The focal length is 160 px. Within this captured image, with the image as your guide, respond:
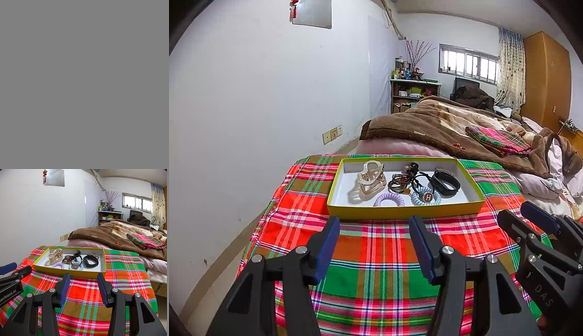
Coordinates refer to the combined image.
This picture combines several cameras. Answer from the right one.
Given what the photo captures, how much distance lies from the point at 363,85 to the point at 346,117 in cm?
45.1

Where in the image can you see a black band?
[446, 181]

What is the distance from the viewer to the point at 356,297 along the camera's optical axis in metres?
0.154

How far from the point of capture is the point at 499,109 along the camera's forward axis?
5.520 feet

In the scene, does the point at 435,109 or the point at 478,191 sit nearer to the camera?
the point at 478,191

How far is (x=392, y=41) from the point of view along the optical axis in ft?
5.647

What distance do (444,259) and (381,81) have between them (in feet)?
6.989

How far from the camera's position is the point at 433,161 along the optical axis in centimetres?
35.9

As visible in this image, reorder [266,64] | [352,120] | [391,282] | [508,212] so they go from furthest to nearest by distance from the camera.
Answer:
[352,120], [266,64], [391,282], [508,212]

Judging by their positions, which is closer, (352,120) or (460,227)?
(460,227)

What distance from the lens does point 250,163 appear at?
668mm

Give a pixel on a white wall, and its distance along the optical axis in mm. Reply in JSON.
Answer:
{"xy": [247, 116], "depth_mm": 573}

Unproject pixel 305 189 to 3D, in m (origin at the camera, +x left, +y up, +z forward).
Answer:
(0.145, -0.022, 0.320)

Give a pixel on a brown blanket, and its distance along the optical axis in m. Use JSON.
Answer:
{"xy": [441, 124], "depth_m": 0.667}

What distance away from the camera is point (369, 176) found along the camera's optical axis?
301 millimetres

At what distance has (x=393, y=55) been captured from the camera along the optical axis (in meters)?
1.847

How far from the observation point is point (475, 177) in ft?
1.117

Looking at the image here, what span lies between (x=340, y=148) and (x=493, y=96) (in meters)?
2.450

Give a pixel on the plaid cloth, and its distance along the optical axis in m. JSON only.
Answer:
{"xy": [376, 258], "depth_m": 0.200}

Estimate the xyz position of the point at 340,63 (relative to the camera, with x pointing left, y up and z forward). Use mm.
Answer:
(274, 959, 1064)

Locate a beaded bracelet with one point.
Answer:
[398, 181]

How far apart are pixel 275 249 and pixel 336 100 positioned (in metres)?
1.255

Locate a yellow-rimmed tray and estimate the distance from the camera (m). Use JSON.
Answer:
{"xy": [402, 208], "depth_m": 0.237}
